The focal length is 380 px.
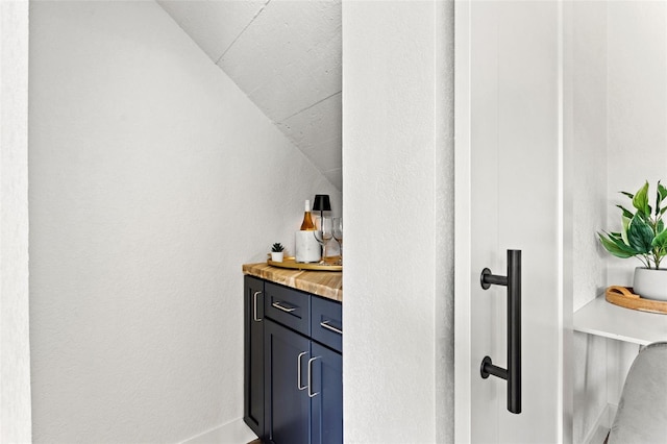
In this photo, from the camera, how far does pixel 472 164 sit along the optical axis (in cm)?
67

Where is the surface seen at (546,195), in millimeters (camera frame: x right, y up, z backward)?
(567, 71, -1004)

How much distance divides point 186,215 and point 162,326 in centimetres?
50

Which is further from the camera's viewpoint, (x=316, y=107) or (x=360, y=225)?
(x=316, y=107)

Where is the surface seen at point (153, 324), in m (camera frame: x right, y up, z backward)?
(-0.78, -0.44, -1.63)

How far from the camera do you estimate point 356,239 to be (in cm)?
83

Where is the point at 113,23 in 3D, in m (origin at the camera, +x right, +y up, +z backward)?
(-0.90, 0.81, -1.53)

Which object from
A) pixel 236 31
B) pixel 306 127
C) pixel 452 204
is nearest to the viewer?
pixel 452 204

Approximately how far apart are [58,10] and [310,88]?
3.18 ft

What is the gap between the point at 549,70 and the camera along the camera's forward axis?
1.01 m

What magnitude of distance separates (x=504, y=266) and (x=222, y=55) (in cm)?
154

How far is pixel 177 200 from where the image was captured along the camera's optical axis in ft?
5.54

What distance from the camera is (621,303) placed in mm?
1406

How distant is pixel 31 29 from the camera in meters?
1.37

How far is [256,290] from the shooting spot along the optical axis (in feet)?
5.88

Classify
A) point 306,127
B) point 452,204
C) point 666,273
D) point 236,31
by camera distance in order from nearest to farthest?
point 452,204, point 666,273, point 236,31, point 306,127

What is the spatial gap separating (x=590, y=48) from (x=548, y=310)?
1070 mm

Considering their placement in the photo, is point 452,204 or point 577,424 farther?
point 577,424

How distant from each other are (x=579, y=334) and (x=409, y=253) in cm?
104

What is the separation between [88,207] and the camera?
147cm

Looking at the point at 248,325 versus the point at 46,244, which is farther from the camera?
the point at 248,325

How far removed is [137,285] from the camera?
1.58 meters

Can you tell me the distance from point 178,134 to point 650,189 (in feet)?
6.71
